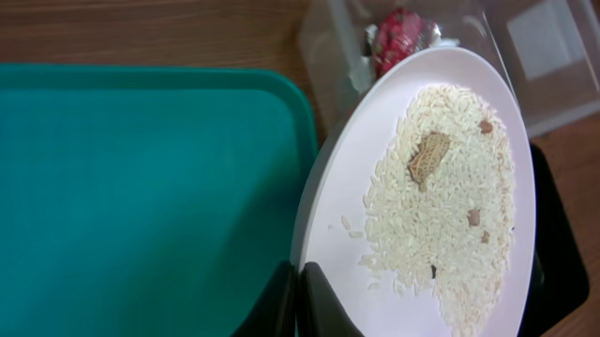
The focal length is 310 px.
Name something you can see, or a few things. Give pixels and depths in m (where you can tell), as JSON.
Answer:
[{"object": "large white plate", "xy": [341, 238]}, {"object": "clear tub", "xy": [539, 42]}, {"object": "teal tray", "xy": [141, 187], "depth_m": 0.241}, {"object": "red sauce packet", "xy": [398, 34], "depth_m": 0.298}]

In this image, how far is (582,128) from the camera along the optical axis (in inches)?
17.50

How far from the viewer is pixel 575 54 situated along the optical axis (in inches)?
13.87

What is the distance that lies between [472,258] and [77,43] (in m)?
0.318

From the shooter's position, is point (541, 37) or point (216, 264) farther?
point (541, 37)

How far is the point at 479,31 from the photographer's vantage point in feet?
1.321

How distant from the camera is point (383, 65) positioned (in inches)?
11.43

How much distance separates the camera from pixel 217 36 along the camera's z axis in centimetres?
28.2

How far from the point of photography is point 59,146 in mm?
227

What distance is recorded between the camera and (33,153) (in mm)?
220

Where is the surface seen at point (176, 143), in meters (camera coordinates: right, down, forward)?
(-0.101, -0.020, 0.254)

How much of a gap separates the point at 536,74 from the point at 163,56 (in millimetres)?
449

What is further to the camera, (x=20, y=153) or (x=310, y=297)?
(x=20, y=153)

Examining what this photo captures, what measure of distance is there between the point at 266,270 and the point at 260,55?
7.84 inches

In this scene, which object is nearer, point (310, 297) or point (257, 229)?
point (310, 297)

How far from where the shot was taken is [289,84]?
0.928 ft

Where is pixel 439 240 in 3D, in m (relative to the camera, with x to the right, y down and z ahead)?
(0.070, 0.036, 0.148)
